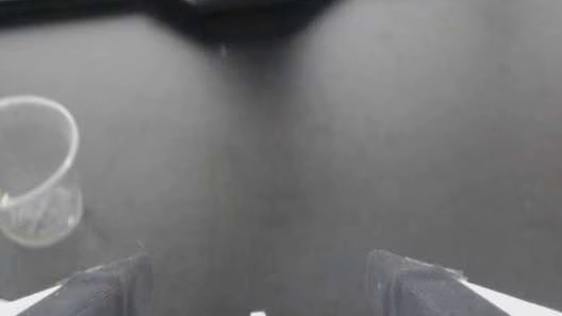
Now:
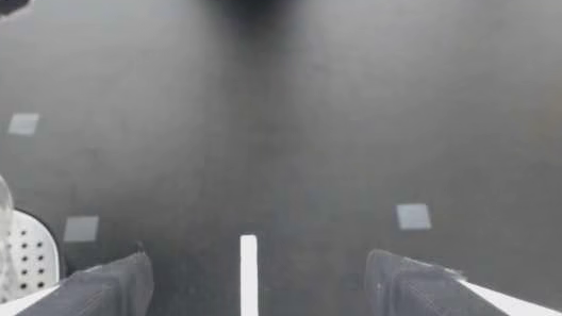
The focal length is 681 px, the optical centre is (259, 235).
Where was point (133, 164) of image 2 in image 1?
[142, 241]
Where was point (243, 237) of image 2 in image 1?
[252, 315]
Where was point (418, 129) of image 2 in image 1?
[425, 189]
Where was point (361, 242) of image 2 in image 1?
[371, 313]
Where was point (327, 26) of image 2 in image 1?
[329, 84]
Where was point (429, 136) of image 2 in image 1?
[436, 197]
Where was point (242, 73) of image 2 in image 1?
[246, 140]
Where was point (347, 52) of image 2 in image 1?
[351, 111]
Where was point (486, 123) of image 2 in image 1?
[494, 180]
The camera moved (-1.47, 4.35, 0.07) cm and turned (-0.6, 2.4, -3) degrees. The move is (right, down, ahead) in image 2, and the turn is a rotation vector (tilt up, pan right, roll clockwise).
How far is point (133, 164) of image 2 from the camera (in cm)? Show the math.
Match in image 1: (142, 241)
Lens distortion: small
Without the rotation = (142, 241) rotated by (0.6, -2.4, 3) degrees = (112, 227)
Shift in y = 227 - 164 = 63 px
Pixels from centre = 227 - 235 = -8 px
Depth = (focal length · move down - pixels from centre · move ahead) / shift = (681 · 4.35 - (-8) · 0.07) / 63 = (2962.35 - (-0.56)) / 63 = 2962.91 / 63 = 47.0 cm
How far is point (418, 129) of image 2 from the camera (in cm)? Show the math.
Match in image 1: (425, 189)
Lens distortion: small
Without the rotation = (425, 189) rotated by (0.6, -2.4, 3) degrees = (398, 190)
Shift in y = 190 - 129 = 61 px
Pixels from centre = 190 - 235 = -45 px
Depth = (focal length · move down - pixels from centre · move ahead) / shift = (681 · 4.35 - (-45) · 0.07) / 61 = (2962.35 - (-3.15)) / 61 = 2965.5 / 61 = 48.6 cm
